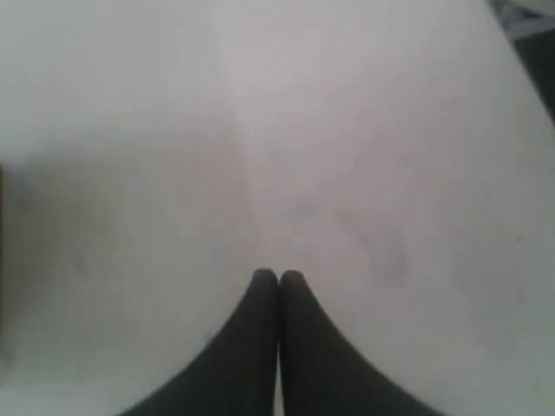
- dist the spot at <464, 100> to the spot at <349, 99> (cm): 8.1
- the spot at <272, 155> distance to camera (cm): 29.8
- Euclidean distance the spot at <101, 49> to the spot at <475, 336> (cm): 33.6
- depth of the spot at <101, 49> (cm): 34.2
- the spot at <475, 336> depth from viewpoint (cm): 25.6
- straight-line distance the spot at <362, 58> to the spot at <272, 155> (cm): 10.4
- camera-to-spot at <362, 58> distance (cm): 32.3
- depth to the spot at <488, 74> (cm): 31.2
